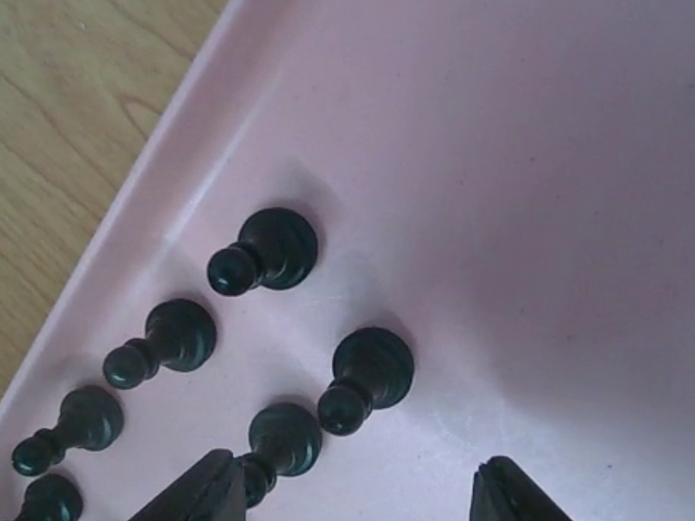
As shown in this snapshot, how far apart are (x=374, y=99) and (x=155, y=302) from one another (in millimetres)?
65

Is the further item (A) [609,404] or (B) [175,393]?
(B) [175,393]

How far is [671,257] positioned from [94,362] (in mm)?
123

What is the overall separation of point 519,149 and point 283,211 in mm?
44

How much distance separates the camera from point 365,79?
10.6 cm

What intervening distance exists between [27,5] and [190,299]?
0.234ft

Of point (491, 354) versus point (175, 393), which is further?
point (175, 393)

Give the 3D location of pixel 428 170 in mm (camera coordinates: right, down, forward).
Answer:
(14, -16, 106)

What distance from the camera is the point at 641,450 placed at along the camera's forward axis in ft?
0.34

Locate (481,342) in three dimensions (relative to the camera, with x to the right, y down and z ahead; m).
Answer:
(0.024, 0.015, 0.110)

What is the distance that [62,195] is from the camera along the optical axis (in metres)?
0.14

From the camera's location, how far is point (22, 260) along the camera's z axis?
147mm

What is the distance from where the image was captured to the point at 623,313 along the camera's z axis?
100 millimetres

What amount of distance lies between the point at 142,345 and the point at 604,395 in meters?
0.09

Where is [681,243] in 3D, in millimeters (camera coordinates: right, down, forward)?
(53, -3, 95)

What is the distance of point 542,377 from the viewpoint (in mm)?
107

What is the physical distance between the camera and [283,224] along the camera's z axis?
0.370 ft

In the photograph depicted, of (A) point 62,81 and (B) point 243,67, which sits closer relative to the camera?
(B) point 243,67

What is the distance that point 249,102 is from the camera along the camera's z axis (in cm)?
11.3

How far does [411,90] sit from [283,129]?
0.99 inches

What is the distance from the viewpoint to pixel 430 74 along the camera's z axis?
0.335 ft
